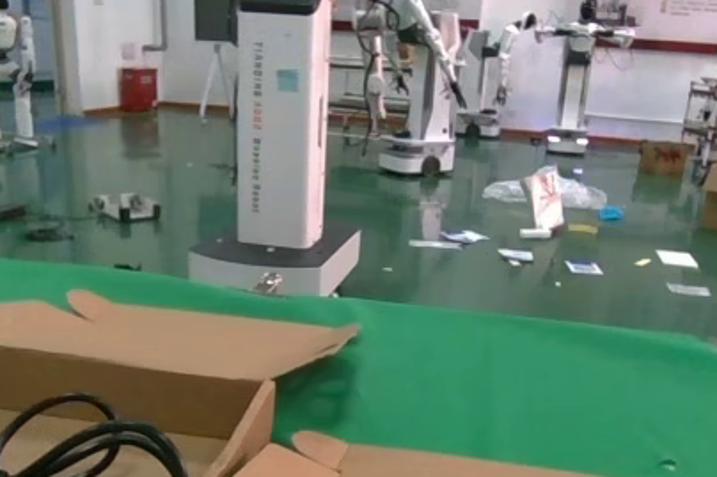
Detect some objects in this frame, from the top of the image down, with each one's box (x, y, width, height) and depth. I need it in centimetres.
white humanoid robot: [536, 0, 99, 156], 615.8 cm
white mobile robot: [458, 12, 80, 126], 627.6 cm
red box: [119, 67, 39, 45], 693.7 cm
clear plastic bag: [483, 177, 124, 32], 473.2 cm

